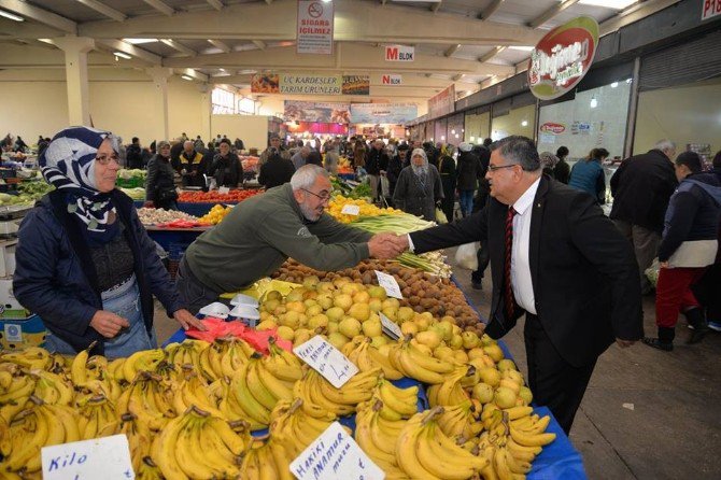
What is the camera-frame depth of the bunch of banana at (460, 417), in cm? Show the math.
Opposite edges: (438, 422), (475, 407)
True span across the line of sight ≈ 13.5 cm
Span in the image = √((475 - 438)² + (422 - 407)²) = 40 px
Focal length ≈ 500 px
Distance = focal length × true span / span in the image = 500 × 13.5 / 40 = 168.8 cm
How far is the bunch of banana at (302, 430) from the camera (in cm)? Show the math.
Opposite edges: (290, 455), (333, 414)
True span across the line of sight ≈ 17.6 cm
Span in the image = √((333 - 290)² + (455 - 414)²) = 59 px
Distance = focal length × true span / span in the image = 500 × 17.6 / 59 = 149.2 cm
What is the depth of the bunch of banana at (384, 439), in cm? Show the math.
Opposite edges: (385, 407), (386, 479)
True span across the line of sight ≈ 21.6 cm
Span in the image = √((386 - 385)² + (479 - 407)²) = 72 px
Distance = focal length × true span / span in the image = 500 × 21.6 / 72 = 150.0 cm
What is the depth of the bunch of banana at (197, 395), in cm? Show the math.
Opposite edges: (171, 398), (215, 398)
True span across the line of sight ≈ 14.2 cm
Span in the image = 215 - 171 = 44 px
Distance = focal length × true span / span in the image = 500 × 14.2 / 44 = 161.4 cm
